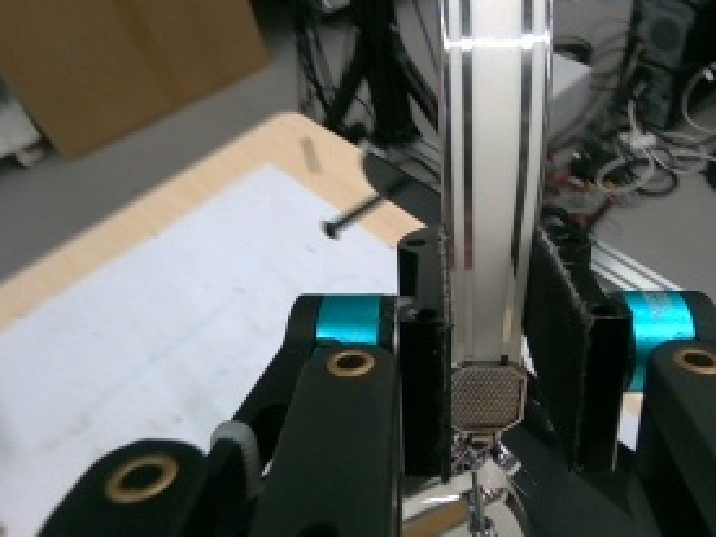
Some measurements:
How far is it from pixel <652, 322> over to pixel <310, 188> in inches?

20.5

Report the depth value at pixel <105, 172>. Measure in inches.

68.0

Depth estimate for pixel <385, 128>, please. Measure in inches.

60.1

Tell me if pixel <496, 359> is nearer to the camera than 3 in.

no

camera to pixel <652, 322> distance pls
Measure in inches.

3.0

